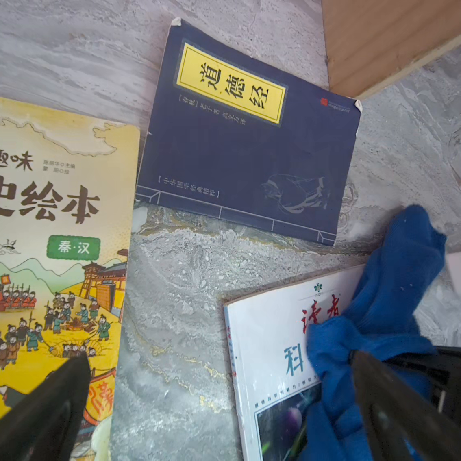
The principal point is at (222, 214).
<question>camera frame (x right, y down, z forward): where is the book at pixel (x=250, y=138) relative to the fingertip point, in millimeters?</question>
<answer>24, -109, 133</answer>
